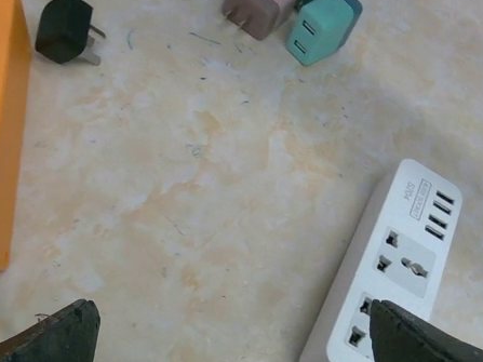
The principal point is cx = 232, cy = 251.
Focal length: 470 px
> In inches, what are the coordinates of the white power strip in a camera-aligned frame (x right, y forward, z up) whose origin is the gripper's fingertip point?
(3.5, 4.5, 0.4)
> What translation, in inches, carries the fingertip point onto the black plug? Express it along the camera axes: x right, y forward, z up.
(-4.0, 5.2, 5.8)
